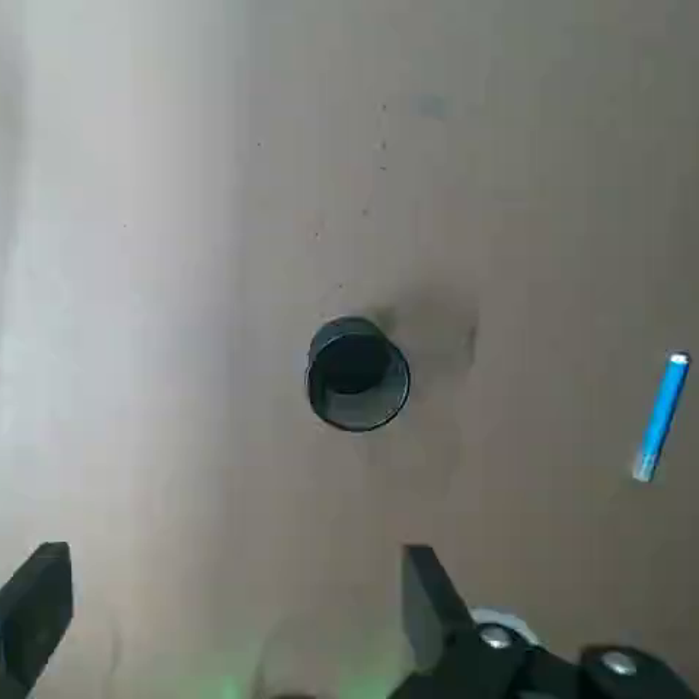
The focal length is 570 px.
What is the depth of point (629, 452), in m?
0.58
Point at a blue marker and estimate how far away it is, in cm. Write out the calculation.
Pixel: (679, 363)
Endpoints: (640, 481), (682, 352)
Apparent size = sqrt((682 - 640)^2 + (481 - 352)^2) = 136 px
Real size ≈ 14.0 cm
Distance = focal length * real size / apparent size = 570 * 14.0 / 136 = 58.7 cm
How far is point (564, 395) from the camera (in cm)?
57.1
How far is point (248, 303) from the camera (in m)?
0.57
